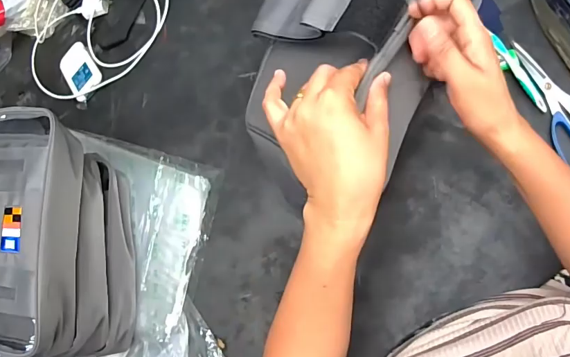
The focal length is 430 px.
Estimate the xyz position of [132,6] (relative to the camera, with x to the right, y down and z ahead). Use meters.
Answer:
(-0.267, -0.284, 0.654)

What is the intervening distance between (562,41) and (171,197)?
52.9 centimetres

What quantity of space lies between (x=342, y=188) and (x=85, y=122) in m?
0.522

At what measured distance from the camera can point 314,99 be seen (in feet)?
0.932

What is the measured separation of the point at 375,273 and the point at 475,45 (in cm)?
28.4

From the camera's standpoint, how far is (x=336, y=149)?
0.284 metres

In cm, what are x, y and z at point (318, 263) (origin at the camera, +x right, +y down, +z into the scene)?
(2.4, 6.3, 31.3)

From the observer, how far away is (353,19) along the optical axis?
31.0cm

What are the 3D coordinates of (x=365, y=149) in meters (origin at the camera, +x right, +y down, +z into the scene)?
(0.055, -0.020, 0.287)

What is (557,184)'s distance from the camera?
28.9 centimetres

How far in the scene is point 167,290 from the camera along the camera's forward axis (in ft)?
1.738

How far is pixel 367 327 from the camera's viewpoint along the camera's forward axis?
0.462 metres

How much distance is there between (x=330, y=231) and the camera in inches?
11.87

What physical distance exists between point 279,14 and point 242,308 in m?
0.342

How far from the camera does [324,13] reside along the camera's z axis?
0.330 m

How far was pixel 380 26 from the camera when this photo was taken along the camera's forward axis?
0.998 feet

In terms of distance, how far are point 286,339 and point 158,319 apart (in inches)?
9.89

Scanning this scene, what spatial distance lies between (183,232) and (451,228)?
12.88 inches
